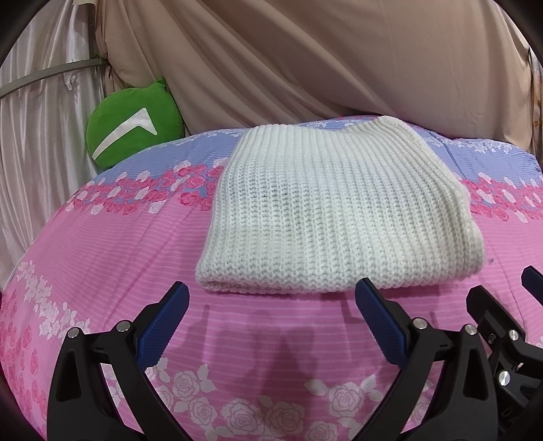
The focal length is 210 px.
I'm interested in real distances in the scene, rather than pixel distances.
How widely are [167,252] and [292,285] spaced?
0.141 meters

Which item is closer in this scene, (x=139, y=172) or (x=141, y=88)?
(x=139, y=172)

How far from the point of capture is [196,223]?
0.234 meters

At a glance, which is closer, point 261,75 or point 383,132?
point 383,132

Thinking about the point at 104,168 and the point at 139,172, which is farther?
the point at 104,168

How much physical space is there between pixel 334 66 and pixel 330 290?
0.507m

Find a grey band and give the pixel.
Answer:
(51,73)

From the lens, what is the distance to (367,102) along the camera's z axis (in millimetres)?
437

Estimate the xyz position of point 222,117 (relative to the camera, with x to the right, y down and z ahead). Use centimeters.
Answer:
(-14.8, -31.5, 56.1)

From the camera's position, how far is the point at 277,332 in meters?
0.132

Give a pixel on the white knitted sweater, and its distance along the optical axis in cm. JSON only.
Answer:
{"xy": [336, 217], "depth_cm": 14.6}

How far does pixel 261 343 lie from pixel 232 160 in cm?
16.0

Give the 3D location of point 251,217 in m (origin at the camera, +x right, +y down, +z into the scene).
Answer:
(-0.015, -0.003, 0.158)

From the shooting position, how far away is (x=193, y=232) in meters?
0.222

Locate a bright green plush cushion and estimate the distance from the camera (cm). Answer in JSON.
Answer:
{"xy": [132, 131], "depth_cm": 49.5}

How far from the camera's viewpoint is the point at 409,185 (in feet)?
0.478

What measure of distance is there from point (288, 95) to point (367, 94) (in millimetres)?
213

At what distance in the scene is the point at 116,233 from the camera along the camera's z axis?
246 millimetres

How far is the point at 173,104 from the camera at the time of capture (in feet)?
1.741

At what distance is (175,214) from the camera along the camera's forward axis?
24.9 cm

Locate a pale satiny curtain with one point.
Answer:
[37, 142]
